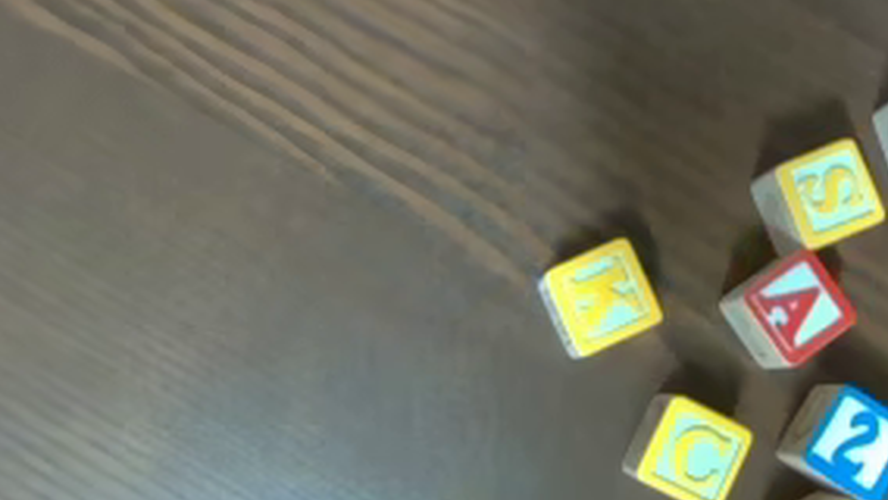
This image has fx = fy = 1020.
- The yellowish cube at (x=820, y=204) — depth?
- 13.3 in
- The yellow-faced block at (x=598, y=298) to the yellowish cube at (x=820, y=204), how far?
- 3.2 in
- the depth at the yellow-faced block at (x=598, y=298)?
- 13.0 in
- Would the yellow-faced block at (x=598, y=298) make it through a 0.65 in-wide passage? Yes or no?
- No
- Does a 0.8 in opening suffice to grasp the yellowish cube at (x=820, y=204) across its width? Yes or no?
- No
